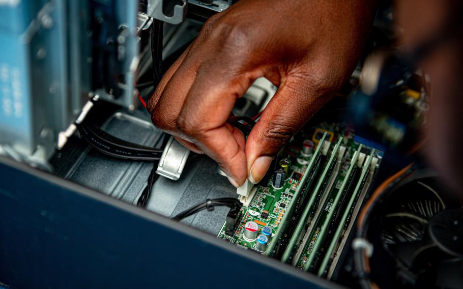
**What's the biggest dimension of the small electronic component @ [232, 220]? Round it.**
3 cm

